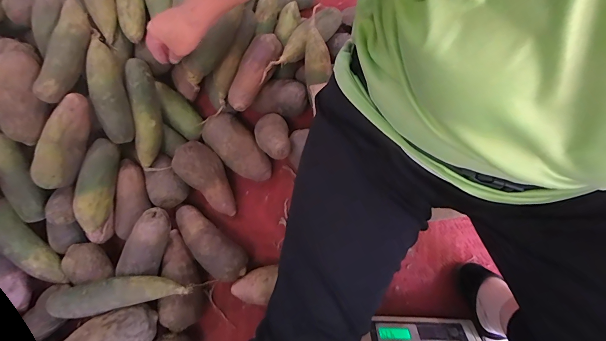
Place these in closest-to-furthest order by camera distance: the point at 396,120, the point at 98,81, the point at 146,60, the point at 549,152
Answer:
1. the point at 549,152
2. the point at 396,120
3. the point at 98,81
4. the point at 146,60

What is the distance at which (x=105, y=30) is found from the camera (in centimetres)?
59.1

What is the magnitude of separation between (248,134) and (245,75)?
11.7 cm

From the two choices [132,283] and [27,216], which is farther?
[27,216]

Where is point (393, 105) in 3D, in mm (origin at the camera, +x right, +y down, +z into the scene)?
(90, -65, 312)

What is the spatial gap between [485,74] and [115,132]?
0.601m

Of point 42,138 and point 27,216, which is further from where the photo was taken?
point 27,216

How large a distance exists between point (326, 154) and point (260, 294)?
12.71 inches

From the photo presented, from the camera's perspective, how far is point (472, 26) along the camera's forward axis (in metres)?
0.190

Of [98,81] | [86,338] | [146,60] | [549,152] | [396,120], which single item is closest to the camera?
[549,152]

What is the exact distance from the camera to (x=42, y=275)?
0.580 meters

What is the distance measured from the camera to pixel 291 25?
0.678m

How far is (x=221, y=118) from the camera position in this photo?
2.110 ft

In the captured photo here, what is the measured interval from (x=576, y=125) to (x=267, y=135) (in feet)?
1.518

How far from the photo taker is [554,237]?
13.05 inches

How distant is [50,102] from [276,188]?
43.2 centimetres

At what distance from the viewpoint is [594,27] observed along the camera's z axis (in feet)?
0.494

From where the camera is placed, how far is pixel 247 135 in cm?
63.6

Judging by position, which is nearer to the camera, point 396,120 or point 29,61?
point 396,120

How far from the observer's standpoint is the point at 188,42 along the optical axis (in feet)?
1.546

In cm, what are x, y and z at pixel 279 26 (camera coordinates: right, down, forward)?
(-5.1, -31.1, 67.6)

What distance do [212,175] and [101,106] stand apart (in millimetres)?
231

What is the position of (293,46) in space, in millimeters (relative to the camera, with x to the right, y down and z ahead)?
(-19, -251, 632)
